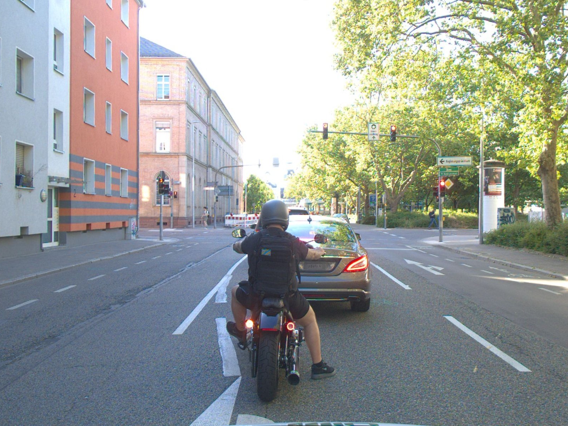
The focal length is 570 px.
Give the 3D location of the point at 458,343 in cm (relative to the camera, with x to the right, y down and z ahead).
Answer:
(207, 148, 675)

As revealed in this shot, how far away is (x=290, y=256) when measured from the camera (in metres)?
4.75

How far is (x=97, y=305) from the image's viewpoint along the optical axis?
9.76m

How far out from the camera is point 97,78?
25.0 metres

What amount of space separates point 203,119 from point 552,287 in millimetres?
49475

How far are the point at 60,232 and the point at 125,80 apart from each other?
34.3 ft

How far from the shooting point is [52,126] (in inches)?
807

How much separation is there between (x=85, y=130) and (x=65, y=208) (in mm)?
3359

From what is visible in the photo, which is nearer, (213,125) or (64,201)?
(64,201)

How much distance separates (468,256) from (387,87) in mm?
7438

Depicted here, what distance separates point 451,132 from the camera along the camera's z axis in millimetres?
50284

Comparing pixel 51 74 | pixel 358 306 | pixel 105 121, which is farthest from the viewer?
pixel 105 121

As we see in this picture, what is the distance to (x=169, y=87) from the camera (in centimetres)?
4854

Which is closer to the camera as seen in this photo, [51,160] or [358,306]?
[358,306]

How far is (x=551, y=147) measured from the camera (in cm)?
2066

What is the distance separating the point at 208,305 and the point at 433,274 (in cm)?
677

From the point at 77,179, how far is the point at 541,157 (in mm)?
17657

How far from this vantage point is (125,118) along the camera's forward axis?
29707mm

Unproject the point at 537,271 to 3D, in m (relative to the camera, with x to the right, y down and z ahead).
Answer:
(7.17, 1.57, 15.97)

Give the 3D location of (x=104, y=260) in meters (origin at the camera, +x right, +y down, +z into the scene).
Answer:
(-5.82, 1.47, 18.76)

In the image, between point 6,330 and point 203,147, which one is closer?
point 6,330

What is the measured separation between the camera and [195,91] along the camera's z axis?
5386 cm

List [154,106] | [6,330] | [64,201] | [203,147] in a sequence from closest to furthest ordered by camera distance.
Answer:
[6,330] → [64,201] → [154,106] → [203,147]
